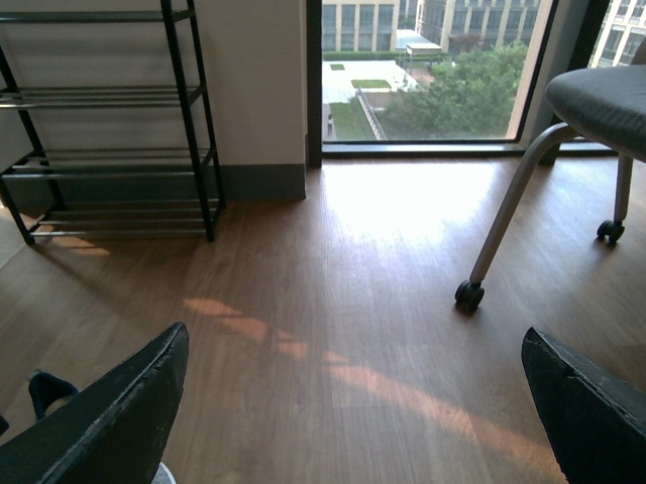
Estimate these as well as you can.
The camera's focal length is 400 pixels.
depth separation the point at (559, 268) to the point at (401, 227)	16 centimetres
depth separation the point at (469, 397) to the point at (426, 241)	39 centimetres
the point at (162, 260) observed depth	99 centimetres
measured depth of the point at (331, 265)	96 centimetres
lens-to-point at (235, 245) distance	105 centimetres
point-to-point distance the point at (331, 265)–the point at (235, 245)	26 centimetres
